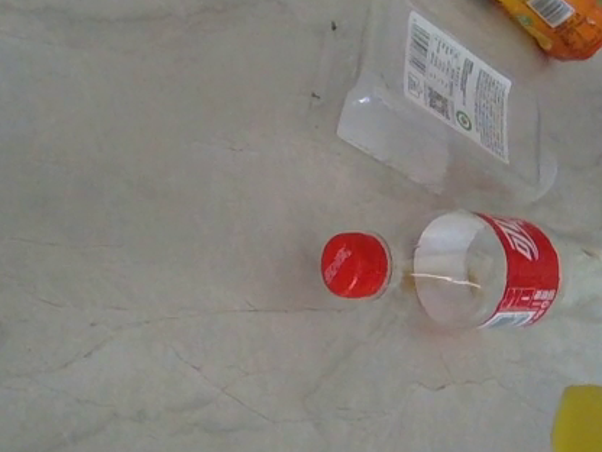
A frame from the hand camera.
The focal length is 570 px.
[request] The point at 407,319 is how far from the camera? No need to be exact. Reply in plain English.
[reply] About 323 mm.
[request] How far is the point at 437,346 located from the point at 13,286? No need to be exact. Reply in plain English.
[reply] approx 227 mm
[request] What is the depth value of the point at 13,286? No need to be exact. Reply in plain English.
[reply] I'd estimate 209 mm.
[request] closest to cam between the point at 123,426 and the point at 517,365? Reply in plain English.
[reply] The point at 123,426.
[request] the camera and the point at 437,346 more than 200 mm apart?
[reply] Yes
